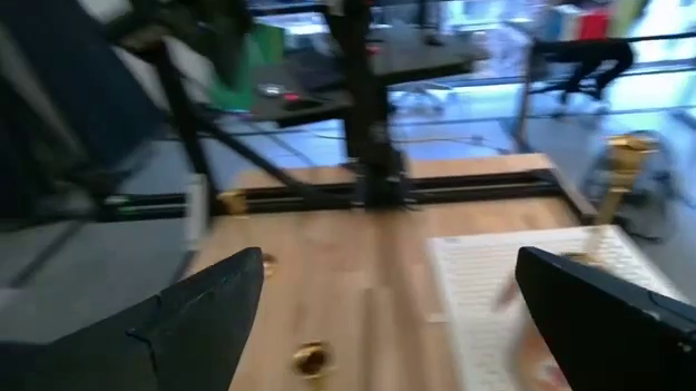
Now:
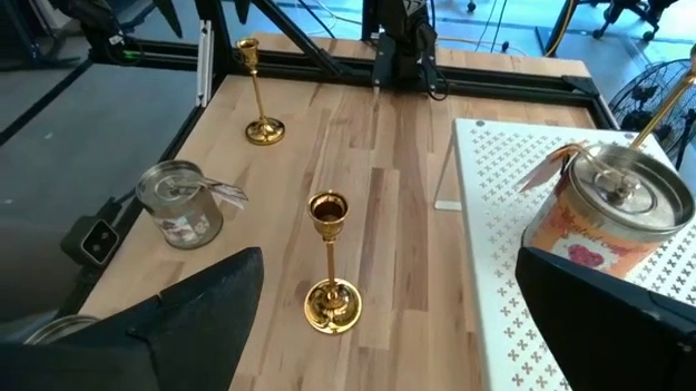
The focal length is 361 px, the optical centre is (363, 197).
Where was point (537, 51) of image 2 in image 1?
[504, 139]
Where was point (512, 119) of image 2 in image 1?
[486, 222]
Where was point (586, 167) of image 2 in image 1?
hidden
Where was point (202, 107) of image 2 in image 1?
[195, 251]
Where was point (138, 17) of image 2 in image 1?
[136, 164]
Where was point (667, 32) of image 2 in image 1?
[618, 105]
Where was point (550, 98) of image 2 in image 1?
[519, 193]
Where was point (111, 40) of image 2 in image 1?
[107, 200]
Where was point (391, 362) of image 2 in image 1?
out of view
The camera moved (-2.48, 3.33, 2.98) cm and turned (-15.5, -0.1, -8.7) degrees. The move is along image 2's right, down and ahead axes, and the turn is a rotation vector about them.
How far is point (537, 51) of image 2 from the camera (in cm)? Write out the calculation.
In image 1: (504, 139)
Lens distortion: small
Corrected for the turn = (504, 139) rotated by (15.5, 0.1, 8.7) degrees = (531, 57)
Shift in x = 531 − 537 = -6 px, too small to triangulate
Estimated depth ≈ 254.9 cm
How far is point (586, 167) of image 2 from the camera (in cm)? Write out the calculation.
In image 1: hidden, so can't triangulate
Estimated depth ≈ 24.3 cm
